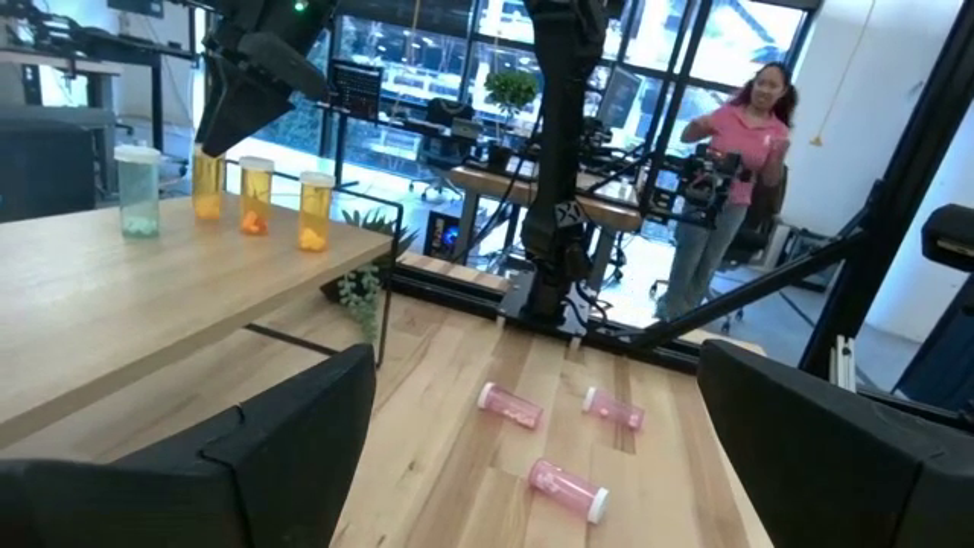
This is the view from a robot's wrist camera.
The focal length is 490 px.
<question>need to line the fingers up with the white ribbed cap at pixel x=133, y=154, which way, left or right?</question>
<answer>Left for the white ribbed cap at pixel x=133, y=154.</answer>
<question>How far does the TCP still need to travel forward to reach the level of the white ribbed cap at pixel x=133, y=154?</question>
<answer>25 cm.</answer>
